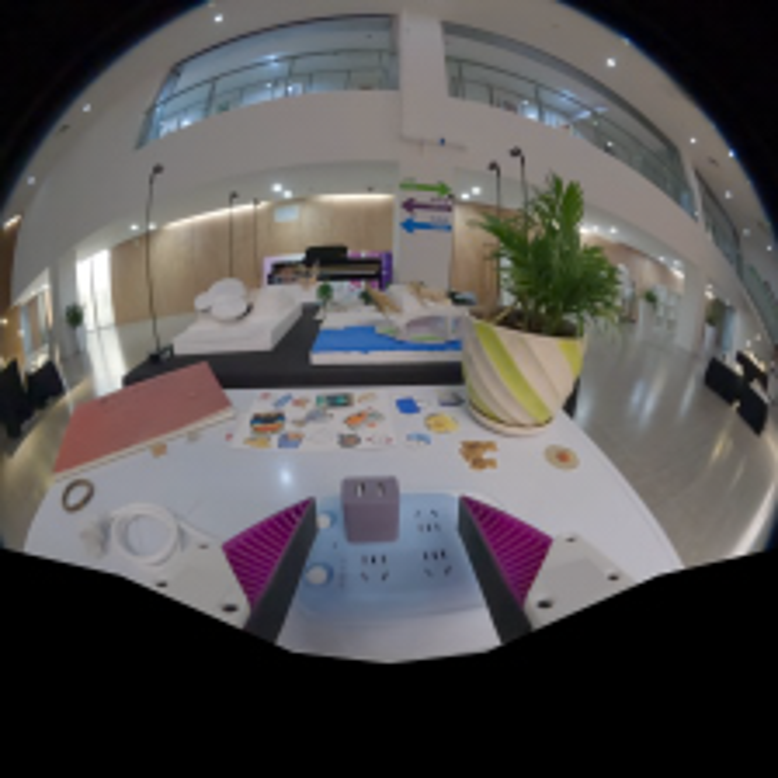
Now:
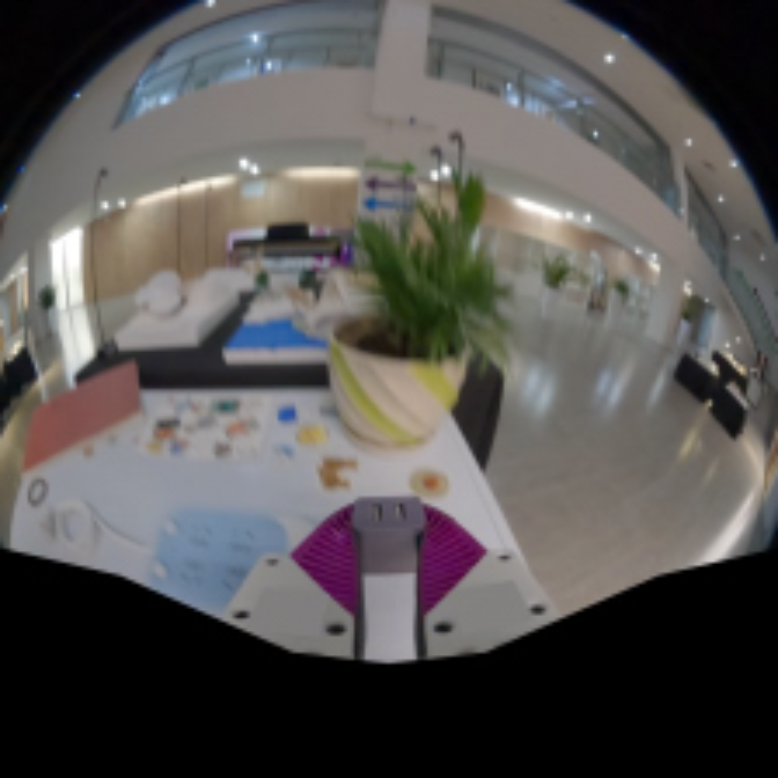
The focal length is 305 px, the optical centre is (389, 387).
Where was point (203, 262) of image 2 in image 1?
hidden
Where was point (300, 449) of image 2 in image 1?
[435, 436]
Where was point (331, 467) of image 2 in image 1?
[473, 449]
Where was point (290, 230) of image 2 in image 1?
[330, 252]
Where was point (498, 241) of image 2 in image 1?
hidden
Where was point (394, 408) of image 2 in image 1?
[541, 382]
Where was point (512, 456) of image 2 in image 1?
hidden
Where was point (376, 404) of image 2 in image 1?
[526, 379]
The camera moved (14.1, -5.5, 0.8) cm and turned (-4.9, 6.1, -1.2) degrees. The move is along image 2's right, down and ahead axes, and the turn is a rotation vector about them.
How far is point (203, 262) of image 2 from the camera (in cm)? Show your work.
In image 1: hidden, so can't triangulate
Estimated depth ≈ 444.2 cm
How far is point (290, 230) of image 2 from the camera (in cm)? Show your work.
In image 1: (330, 252)
Lens distortion: too large to triangulate
Estimated depth ≈ 324.4 cm
